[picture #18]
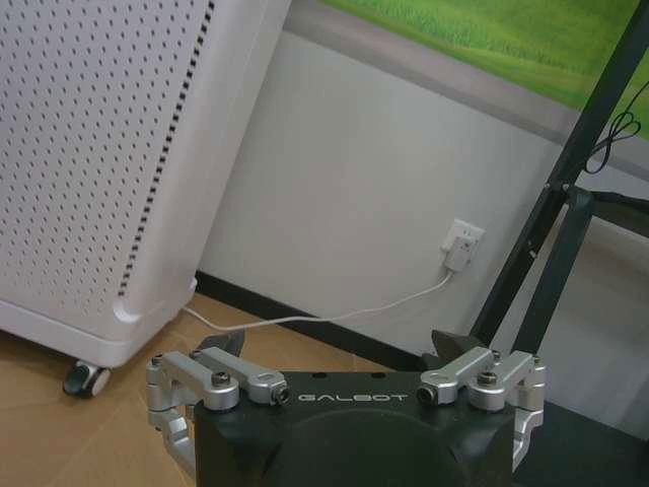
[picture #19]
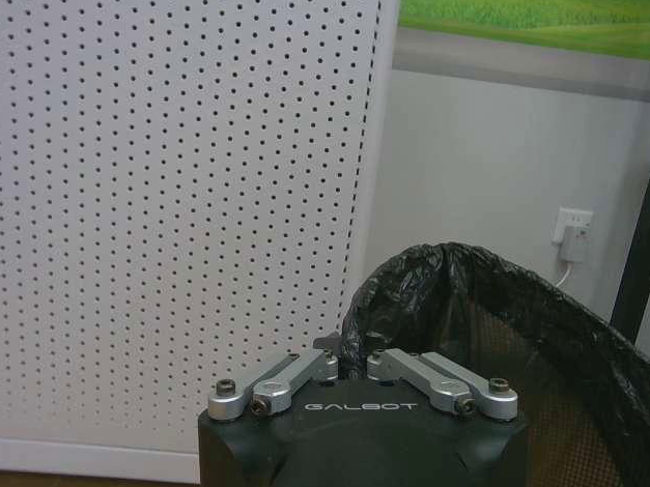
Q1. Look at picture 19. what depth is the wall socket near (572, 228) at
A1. 92.6 centimetres

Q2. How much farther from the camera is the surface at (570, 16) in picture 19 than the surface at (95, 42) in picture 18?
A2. 39.5 centimetres

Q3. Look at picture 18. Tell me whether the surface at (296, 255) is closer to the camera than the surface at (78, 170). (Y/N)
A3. N

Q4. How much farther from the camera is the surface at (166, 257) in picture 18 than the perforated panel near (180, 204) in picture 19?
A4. 14.9 centimetres

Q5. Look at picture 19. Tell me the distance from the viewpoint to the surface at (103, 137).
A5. 41.9 centimetres

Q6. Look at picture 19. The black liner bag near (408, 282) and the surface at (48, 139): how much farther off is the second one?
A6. 16.4 centimetres

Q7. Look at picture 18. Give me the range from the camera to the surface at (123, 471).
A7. 48.7 centimetres

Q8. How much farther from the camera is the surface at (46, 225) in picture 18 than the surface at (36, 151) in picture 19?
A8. 9.6 centimetres

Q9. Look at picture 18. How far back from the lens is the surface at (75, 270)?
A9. 52.7 centimetres

